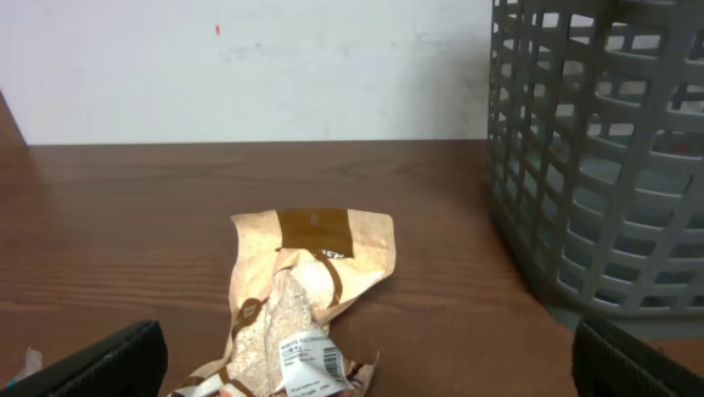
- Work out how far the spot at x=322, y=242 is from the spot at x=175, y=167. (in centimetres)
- 33.1 cm.
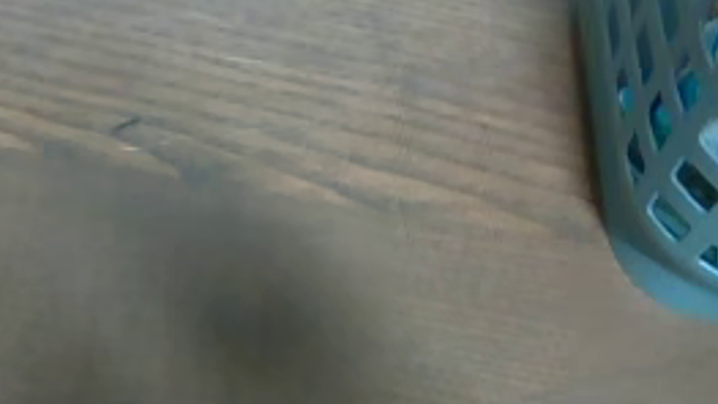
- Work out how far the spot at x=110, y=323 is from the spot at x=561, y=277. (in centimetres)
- 18.5 cm.
